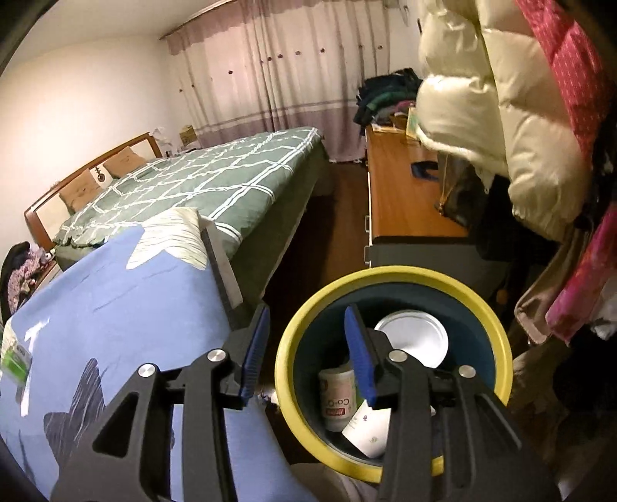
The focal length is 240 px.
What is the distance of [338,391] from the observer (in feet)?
0.820

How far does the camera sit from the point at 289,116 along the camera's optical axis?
2.532 metres

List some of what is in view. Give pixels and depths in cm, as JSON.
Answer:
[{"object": "cup", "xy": [336, 398], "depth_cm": 24.7}]

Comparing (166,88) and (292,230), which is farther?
(166,88)

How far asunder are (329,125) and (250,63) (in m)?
1.308

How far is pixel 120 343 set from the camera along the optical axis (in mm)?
175

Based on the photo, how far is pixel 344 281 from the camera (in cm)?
26.8

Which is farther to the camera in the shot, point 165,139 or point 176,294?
point 165,139

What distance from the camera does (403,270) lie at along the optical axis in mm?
266

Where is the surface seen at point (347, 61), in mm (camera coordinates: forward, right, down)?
(2018, 470, -2179)

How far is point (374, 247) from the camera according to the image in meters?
0.549

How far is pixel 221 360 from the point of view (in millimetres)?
73

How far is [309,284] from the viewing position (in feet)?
4.496

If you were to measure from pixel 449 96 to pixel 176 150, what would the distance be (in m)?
3.579

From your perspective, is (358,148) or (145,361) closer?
(145,361)

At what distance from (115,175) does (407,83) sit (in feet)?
10.112

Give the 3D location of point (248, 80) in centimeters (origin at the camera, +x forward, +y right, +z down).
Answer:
(232.0, -71.5, -213.4)

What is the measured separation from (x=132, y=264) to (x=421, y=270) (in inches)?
15.52
